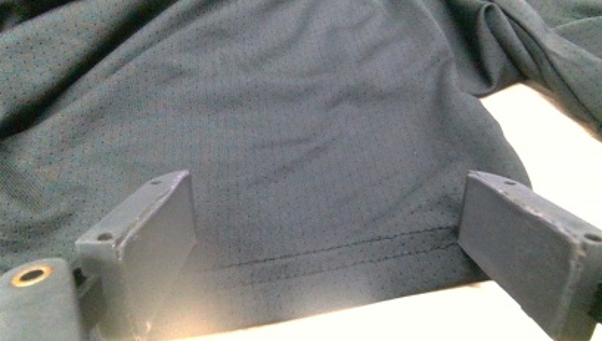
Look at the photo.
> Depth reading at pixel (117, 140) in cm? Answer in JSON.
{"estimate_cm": 11.0}
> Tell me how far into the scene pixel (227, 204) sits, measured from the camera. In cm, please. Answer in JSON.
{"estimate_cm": 10.5}
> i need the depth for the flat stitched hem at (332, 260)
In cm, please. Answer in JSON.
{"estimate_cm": 9.7}
